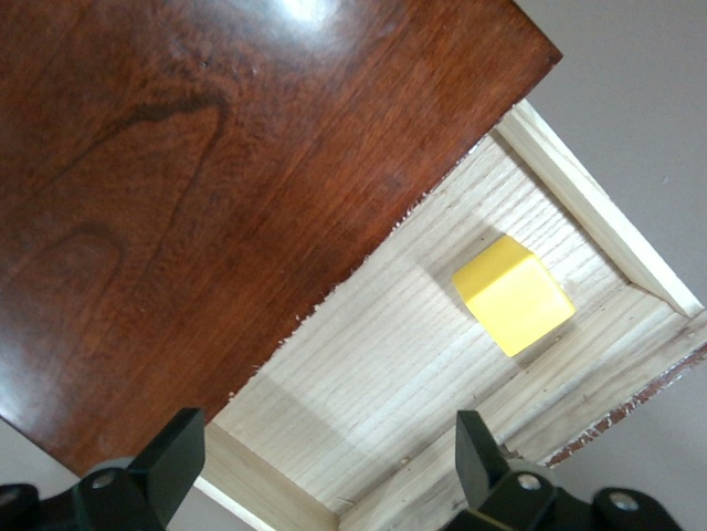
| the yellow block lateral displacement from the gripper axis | Right: 9.8 cm. |
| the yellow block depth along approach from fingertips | 9.1 cm. |
